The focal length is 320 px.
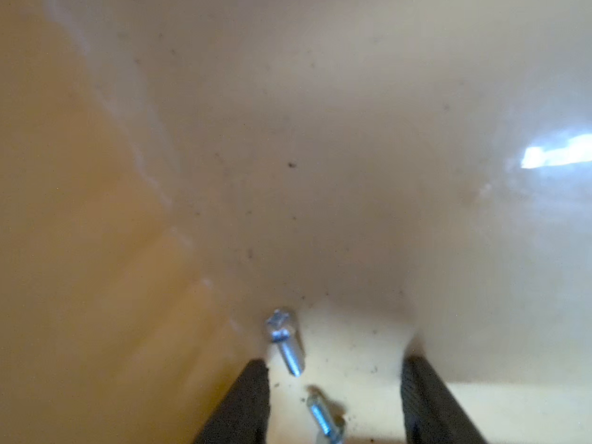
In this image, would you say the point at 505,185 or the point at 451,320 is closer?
the point at 505,185

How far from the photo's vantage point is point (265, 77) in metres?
0.061

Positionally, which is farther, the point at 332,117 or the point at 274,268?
the point at 274,268

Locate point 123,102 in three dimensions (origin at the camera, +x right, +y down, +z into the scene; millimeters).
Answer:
(-38, -26, 75)

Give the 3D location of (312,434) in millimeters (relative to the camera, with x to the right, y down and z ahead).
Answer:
(7, 68, 116)

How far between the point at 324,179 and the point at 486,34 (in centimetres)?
3.8

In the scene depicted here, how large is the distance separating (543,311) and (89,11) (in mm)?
113

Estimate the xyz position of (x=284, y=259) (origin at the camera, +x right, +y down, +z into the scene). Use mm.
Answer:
(-2, 9, 84)

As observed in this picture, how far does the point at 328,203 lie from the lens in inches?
2.81

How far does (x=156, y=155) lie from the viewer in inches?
3.15

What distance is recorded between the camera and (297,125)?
0.064 m

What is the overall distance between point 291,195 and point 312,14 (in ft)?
0.114

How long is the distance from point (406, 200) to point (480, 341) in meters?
0.041

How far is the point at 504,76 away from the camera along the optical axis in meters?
0.047

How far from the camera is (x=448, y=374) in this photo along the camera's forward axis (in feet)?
0.283

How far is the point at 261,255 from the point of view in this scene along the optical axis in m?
0.086

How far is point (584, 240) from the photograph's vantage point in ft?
0.184

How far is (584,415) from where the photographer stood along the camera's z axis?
0.078 meters

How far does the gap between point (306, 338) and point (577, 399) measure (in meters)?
0.071

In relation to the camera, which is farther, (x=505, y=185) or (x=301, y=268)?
(x=301, y=268)

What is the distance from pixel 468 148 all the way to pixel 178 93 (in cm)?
6.0
